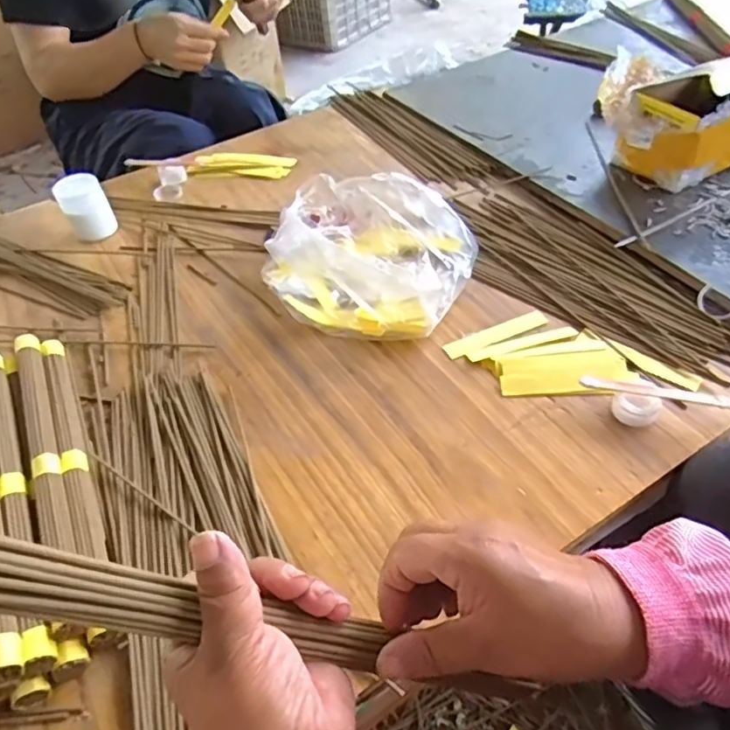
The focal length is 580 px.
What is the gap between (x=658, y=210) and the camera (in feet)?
2.18

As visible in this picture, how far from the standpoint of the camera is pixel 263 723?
22.5cm

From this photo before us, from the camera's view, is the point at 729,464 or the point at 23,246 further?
the point at 23,246

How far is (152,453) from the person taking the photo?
498 millimetres

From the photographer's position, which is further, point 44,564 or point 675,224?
point 675,224

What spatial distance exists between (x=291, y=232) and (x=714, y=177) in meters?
0.53

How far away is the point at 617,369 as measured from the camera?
1.747 feet

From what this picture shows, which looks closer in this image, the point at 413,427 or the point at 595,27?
the point at 413,427

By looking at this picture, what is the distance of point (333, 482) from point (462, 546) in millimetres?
230

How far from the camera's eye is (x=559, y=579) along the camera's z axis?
0.831 feet

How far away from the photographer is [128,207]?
2.587 feet

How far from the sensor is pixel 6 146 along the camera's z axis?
181.9 cm

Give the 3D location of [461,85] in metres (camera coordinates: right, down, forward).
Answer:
(0.153, -0.444, 0.921)

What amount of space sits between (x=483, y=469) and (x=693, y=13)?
40.07 inches

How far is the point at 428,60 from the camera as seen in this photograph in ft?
4.13

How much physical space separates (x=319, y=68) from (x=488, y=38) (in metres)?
0.63

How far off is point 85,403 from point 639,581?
49.0 cm

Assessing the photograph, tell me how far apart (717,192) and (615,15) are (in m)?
0.61

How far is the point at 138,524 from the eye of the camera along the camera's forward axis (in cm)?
45.5

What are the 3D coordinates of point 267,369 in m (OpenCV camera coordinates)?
(-0.095, 0.004, 0.570)

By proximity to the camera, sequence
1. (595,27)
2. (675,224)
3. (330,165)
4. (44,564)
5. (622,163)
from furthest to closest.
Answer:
(595,27) → (330,165) → (622,163) → (675,224) → (44,564)

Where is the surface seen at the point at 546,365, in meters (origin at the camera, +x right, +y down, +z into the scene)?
(0.170, 0.000, 0.543)

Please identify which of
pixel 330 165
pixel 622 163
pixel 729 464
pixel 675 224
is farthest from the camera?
pixel 330 165
